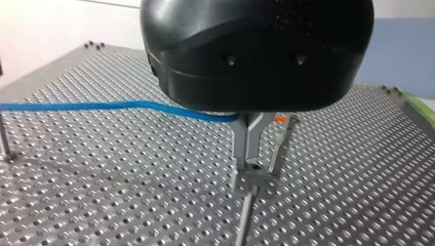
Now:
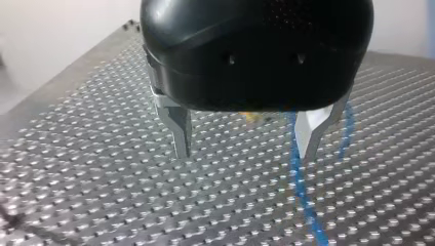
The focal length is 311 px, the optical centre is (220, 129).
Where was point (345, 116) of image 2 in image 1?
hidden
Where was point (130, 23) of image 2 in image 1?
[90, 42]
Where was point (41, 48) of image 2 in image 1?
out of view
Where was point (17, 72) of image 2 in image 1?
out of view
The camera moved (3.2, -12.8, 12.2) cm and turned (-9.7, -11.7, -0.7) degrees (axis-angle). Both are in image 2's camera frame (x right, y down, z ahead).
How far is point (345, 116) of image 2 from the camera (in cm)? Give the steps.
Same point in image 1: hidden, so can't triangulate
Depth by eye ≈ 45.3 cm
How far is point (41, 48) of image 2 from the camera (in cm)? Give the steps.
Same point in image 1: out of view, so can't triangulate
Depth by eye ≈ 146.6 cm
